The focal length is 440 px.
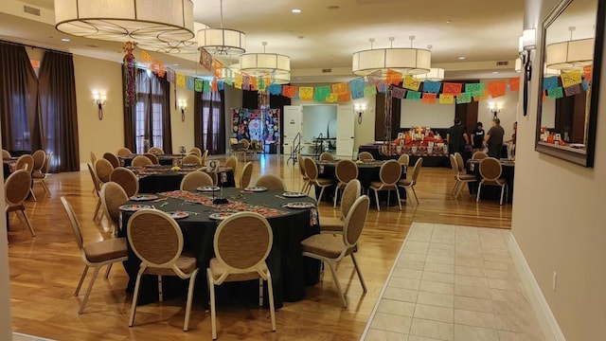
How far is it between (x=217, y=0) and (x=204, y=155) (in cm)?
417

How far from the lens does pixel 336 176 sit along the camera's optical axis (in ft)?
25.2

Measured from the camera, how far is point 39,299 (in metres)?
3.69

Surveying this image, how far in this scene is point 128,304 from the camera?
11.8 ft

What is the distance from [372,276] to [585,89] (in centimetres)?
255

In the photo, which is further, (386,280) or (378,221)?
(378,221)

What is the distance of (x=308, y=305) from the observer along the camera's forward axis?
3.61 metres

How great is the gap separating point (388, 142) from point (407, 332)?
9.35 metres

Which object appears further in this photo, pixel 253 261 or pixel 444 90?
pixel 444 90

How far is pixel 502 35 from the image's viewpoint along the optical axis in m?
9.44

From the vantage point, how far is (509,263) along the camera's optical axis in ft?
15.5

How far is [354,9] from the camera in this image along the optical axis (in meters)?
7.46

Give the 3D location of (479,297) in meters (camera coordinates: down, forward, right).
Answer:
(1.11, 3.78, 1.54)

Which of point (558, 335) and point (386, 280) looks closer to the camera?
point (558, 335)

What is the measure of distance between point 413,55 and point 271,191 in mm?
4384

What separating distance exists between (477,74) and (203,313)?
46.6ft

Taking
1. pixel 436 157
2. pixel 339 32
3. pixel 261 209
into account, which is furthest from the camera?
pixel 436 157

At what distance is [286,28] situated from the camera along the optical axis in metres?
8.98

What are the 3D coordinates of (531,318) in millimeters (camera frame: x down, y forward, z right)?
(1148, 3369, 1771)

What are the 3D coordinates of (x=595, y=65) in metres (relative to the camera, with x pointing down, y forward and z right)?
(-0.56, 2.31, 1.55)

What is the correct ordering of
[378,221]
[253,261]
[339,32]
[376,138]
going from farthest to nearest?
[376,138] → [339,32] → [378,221] → [253,261]

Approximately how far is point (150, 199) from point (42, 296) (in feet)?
3.96

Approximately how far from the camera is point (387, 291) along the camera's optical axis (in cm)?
392
